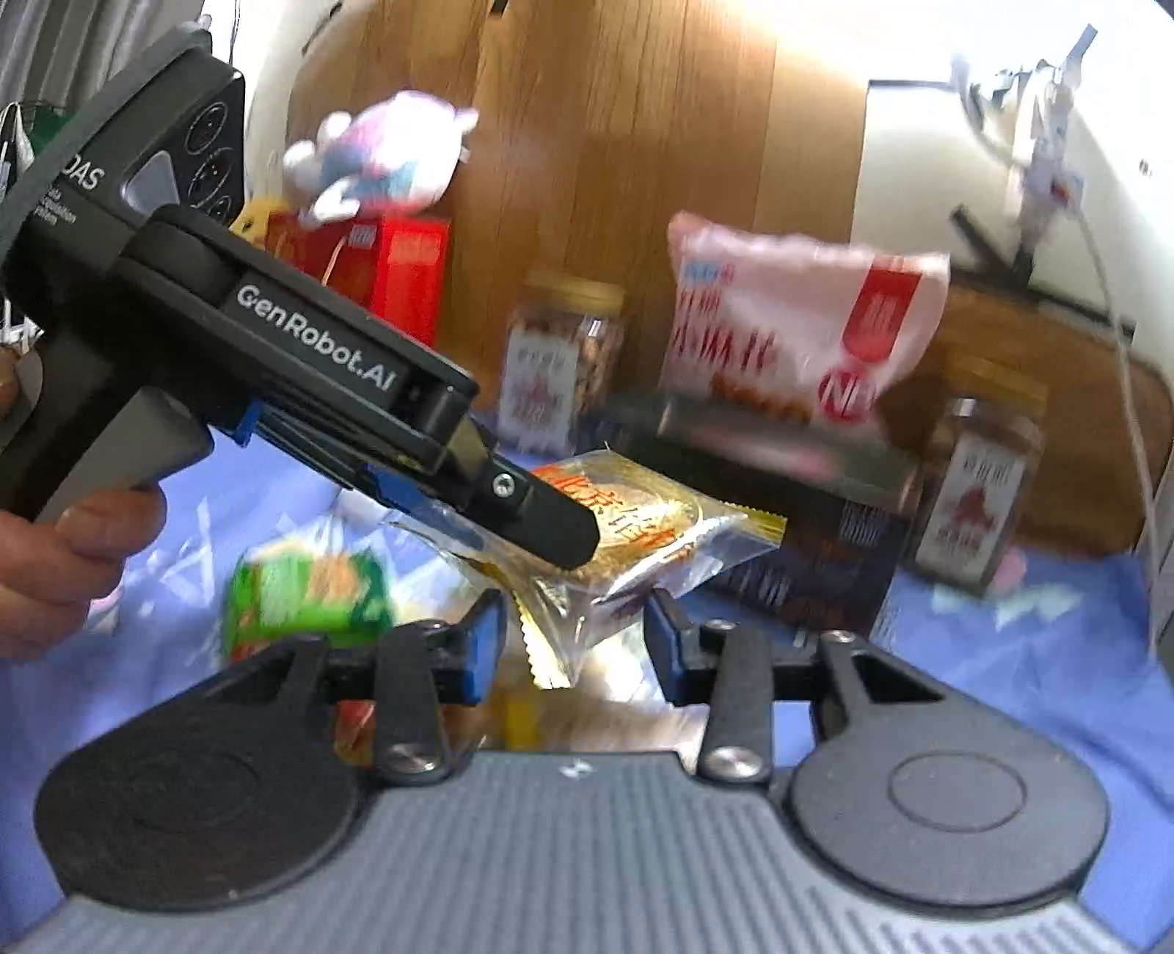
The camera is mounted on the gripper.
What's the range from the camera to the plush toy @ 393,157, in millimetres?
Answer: Somewhere near 428 millimetres.
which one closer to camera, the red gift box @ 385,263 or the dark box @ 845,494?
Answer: It's the dark box.
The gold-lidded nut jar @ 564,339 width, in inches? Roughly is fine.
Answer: Probably around 4 inches.
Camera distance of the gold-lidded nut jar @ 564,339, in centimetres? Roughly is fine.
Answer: I'd say 44 centimetres.
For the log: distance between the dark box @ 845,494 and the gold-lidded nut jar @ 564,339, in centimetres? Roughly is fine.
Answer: It's about 27 centimetres.
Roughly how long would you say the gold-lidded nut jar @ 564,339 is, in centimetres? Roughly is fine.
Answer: Around 15 centimetres, longest side.
